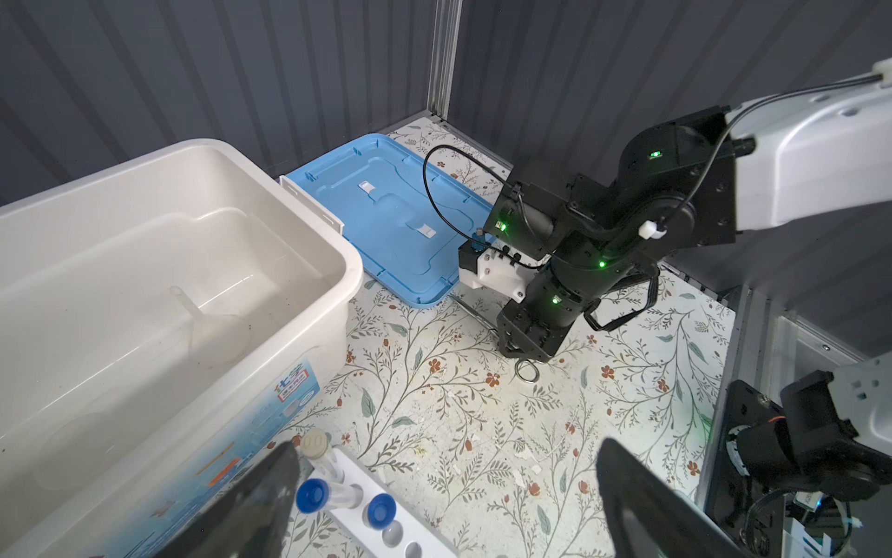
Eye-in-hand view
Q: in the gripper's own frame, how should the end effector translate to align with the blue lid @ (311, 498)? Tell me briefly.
73 millimeters left and 89 millimeters down in the gripper's frame.
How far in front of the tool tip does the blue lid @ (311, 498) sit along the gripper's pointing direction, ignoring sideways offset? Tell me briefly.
42 millimeters ahead.
